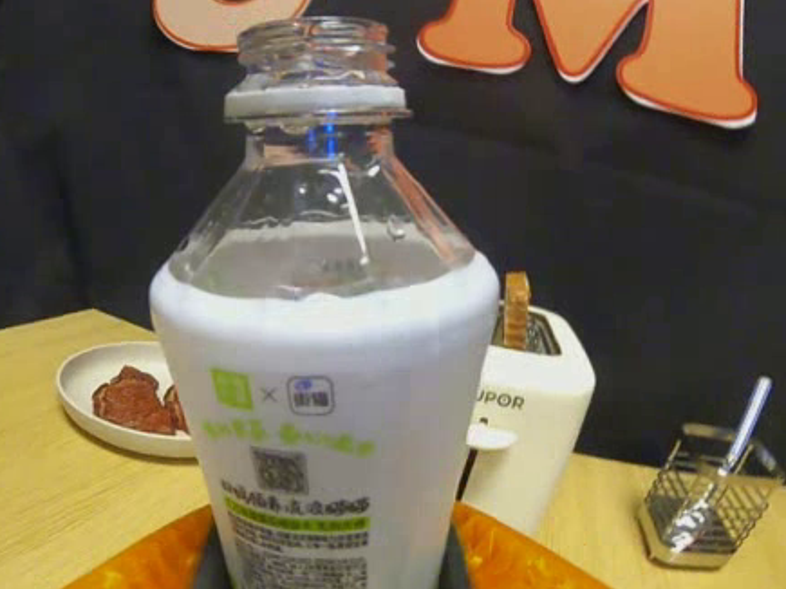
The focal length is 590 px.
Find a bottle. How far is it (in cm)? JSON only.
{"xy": [327, 289], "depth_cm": 8.0}
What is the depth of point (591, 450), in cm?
51.9
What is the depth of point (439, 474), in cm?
9.5
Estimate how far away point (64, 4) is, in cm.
76.7
